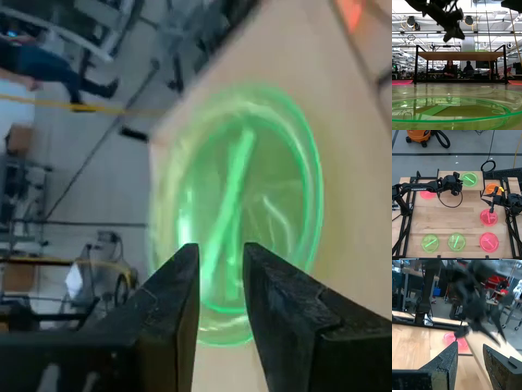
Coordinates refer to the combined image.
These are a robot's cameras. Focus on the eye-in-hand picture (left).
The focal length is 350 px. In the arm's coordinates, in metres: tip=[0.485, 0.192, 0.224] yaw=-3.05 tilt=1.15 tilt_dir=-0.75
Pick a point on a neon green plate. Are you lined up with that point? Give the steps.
Neon green plate: at (241, 207)
Where the gripper would land, going straight down: (362, 281)
Gap right in the picture ~ -0.065 m
Gap up in the picture ~ 0.053 m
Picture right, in the arm's axes = (cos(yaw), sin(yaw)) = (cos(-3.05), sin(-3.05)) = (-0.996, -0.091)
Picture up, in the arm's axes = (-sin(yaw), cos(yaw)) = (0.091, -0.996)
Move = gap right * picture right + gap up * picture up = -0.065 * (-0.996, -0.091) + 0.053 * (0.091, -0.996) = (0.070, -0.047) m
Goal = tip + move = (0.485, 0.192) + (0.070, -0.047) = (0.555, 0.145) m
Length of the move = sqrt(0.070**2 + (-0.047)**2) = 0.084 m
Lined up (within 0.02 m)? 0.084 >= 0.02, so no
